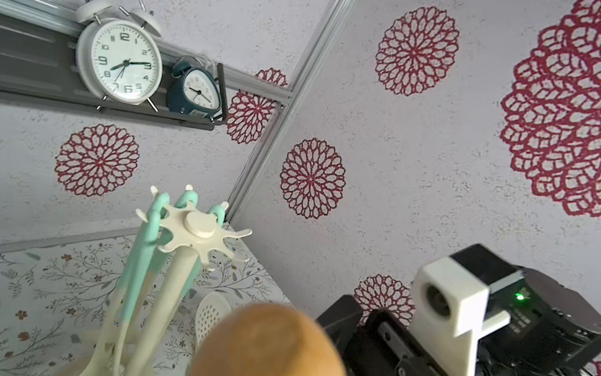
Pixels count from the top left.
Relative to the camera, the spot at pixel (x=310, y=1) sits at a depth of 77.0 centimetres.
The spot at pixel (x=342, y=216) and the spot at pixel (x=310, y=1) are 47.3 centimetres apart.
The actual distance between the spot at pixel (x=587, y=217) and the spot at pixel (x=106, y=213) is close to 94.9 centimetres.
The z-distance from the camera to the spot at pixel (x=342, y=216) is 87.8 centimetres.
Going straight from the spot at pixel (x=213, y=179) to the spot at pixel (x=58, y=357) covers 53.9 centimetres.
